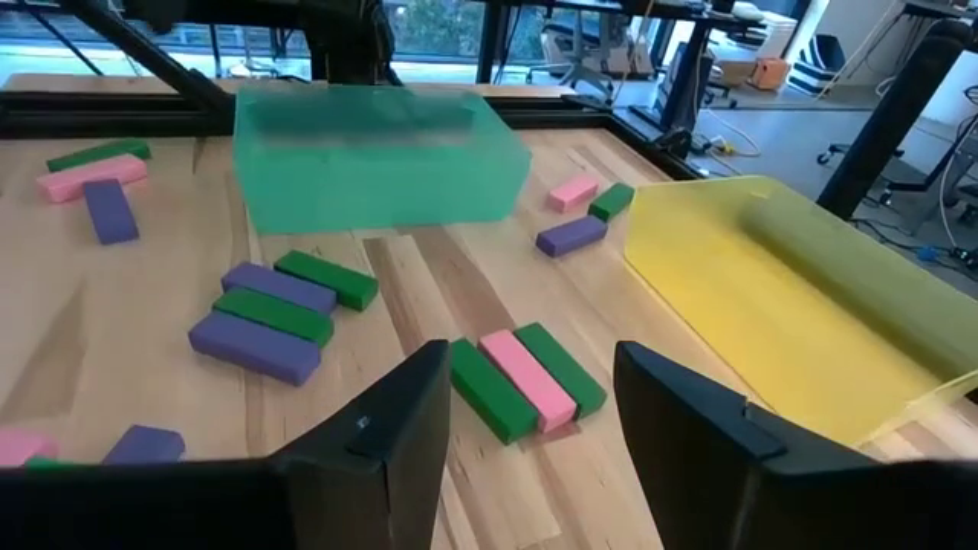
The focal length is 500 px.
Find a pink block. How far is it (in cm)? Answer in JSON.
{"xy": [500, 346], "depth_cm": 33.3}
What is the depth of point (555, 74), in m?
3.570
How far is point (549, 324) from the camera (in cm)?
37.9
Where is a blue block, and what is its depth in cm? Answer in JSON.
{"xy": [113, 222], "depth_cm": 37.5}
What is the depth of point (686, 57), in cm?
316.8
